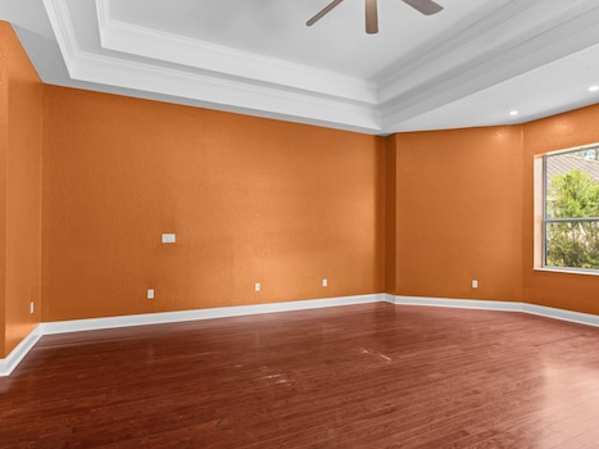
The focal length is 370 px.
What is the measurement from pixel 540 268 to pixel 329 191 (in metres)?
3.43

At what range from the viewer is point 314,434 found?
2154 mm

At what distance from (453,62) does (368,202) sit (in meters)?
2.67

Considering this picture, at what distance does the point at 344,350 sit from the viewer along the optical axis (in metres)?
3.71

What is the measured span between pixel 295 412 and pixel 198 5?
3.84 m

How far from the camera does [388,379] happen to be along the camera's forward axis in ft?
9.64

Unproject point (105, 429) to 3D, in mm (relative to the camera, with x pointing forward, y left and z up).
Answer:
(2296, 1160, -1238)

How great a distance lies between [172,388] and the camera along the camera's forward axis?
2895mm

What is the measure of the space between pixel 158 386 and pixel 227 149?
3394 millimetres

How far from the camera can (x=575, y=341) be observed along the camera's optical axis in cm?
384

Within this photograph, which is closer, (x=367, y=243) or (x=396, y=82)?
(x=396, y=82)

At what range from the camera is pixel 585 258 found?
4.81 meters

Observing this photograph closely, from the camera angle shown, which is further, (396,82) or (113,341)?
(396,82)

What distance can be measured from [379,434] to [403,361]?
52.6 inches

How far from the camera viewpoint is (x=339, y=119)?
5729 mm

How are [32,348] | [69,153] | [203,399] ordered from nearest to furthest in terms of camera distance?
1. [203,399]
2. [32,348]
3. [69,153]

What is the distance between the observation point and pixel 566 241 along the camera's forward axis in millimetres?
5042

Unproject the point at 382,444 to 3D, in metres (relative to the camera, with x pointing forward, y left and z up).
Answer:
(2.01, -0.47, -1.24)

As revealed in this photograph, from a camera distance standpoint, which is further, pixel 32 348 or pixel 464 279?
pixel 464 279

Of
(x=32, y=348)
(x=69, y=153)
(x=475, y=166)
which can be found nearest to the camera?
(x=32, y=348)

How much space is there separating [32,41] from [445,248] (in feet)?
18.8

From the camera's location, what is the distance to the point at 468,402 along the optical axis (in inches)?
98.1

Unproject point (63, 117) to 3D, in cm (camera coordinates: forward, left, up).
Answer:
(459, 275, 125)
